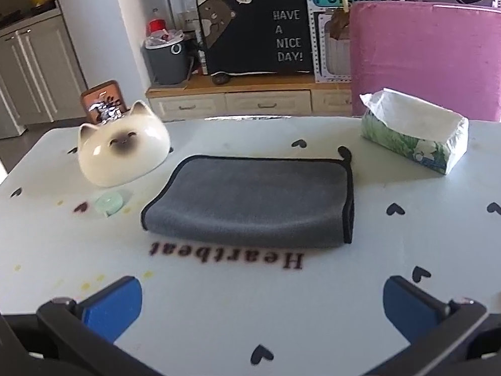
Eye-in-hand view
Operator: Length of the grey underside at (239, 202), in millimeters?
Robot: 279 mm
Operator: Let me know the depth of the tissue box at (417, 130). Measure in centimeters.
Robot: 53.9 cm
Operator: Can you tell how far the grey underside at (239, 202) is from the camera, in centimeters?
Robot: 55.0 cm
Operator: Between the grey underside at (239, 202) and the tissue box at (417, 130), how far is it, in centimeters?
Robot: 29.6 cm
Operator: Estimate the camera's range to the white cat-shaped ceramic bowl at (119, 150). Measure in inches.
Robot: 23.9 in
